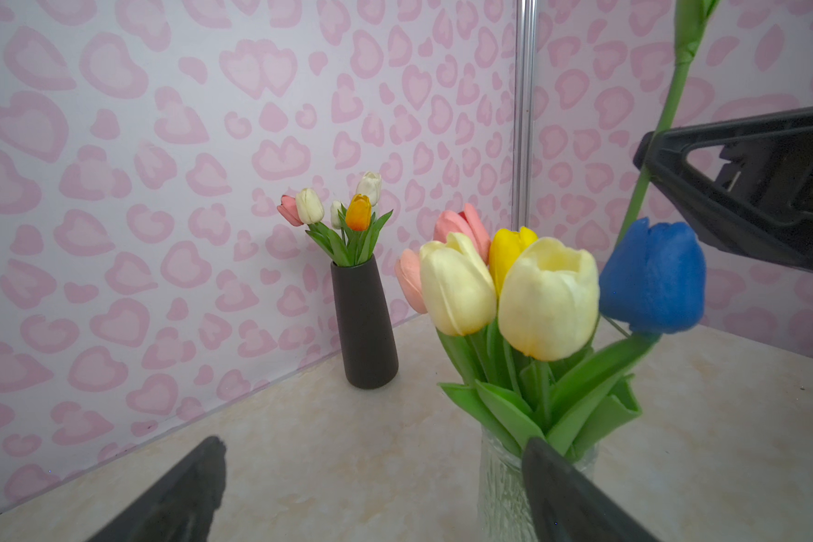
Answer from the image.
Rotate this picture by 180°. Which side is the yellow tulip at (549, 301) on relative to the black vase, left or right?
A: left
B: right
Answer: A
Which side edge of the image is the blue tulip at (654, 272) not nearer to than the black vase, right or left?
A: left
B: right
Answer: A
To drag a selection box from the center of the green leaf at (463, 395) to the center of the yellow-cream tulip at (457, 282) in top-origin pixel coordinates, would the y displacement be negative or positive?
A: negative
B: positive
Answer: A
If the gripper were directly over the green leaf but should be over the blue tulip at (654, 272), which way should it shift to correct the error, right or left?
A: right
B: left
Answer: A
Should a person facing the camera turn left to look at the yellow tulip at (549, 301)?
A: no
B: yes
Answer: B
